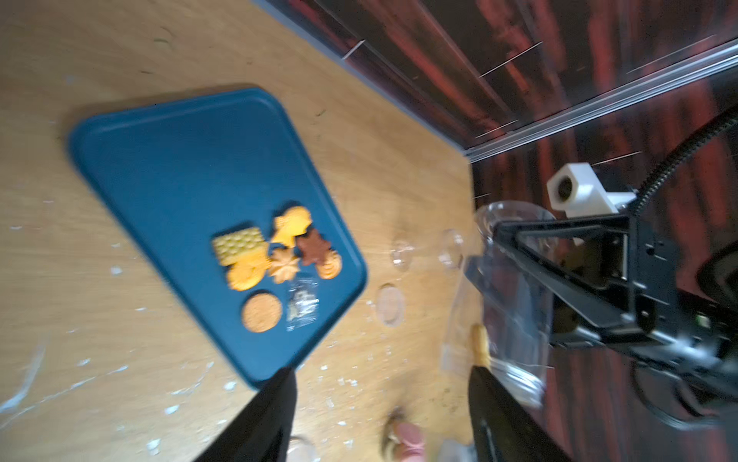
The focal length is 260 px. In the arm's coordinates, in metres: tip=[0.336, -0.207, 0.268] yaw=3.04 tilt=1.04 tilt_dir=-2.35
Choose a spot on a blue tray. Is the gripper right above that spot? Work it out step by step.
Blue tray: at (196, 167)
Where the gripper would land: (195, 334)
Gap right in the picture: about -0.026 m
Gap up in the picture: about 0.166 m
Picture right, in the arm's axes = (cos(yaw), sin(yaw)) = (cos(3.04), sin(3.04)) = (-0.995, 0.101)
Picture up, in the arm's axes = (-sin(yaw), cos(yaw)) = (-0.101, -0.995)
Move = gap right * picture right + gap up * picture up = -0.026 * (-0.995, 0.101) + 0.166 * (-0.101, -0.995) = (0.009, -0.168) m
Target = tip + move = (0.336, -0.207) + (0.009, -0.168) = (0.345, -0.375) m
Length of the move = sqrt(0.009^2 + (-0.168)^2) = 0.168 m
Lined up (within 0.02 m)? 0.168 >= 0.02, so no
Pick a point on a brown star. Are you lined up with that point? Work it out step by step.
Brown star: at (313, 246)
Where the gripper would land: (195, 334)
Gap right in the picture: about 0.119 m
Gap up in the picture: about 0.104 m
Picture right, in the arm's axes = (cos(yaw), sin(yaw)) = (cos(3.04), sin(3.04)) = (-0.995, 0.101)
Picture up, in the arm's axes = (-sin(yaw), cos(yaw)) = (-0.101, -0.995)
Move = gap right * picture right + gap up * picture up = 0.119 * (-0.995, 0.101) + 0.104 * (-0.101, -0.995) = (-0.129, -0.091) m
Target = tip + move = (0.336, -0.207) + (-0.129, -0.091) = (0.207, -0.298) m
Length of the move = sqrt((-0.129)^2 + (-0.091)^2) = 0.158 m
Lined up (within 0.02 m)? 0.158 >= 0.02, so no
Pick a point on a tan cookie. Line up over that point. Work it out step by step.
Tan cookie: at (260, 316)
Where the gripper would land: (195, 334)
Gap right in the picture: about 0.061 m
Gap up in the picture: about 0.016 m
Picture right, in the arm's axes = (cos(yaw), sin(yaw)) = (cos(3.04), sin(3.04)) = (-0.995, 0.101)
Picture up, in the arm's axes = (-sin(yaw), cos(yaw)) = (-0.101, -0.995)
Move = gap right * picture right + gap up * picture up = 0.061 * (-0.995, 0.101) + 0.016 * (-0.101, -0.995) = (-0.062, -0.010) m
Target = tip + move = (0.336, -0.207) + (-0.062, -0.010) = (0.274, -0.217) m
Length of the move = sqrt((-0.062)^2 + (-0.010)^2) = 0.063 m
Lined up to begin with (within 0.02 m)? 0.063 >= 0.02, so no
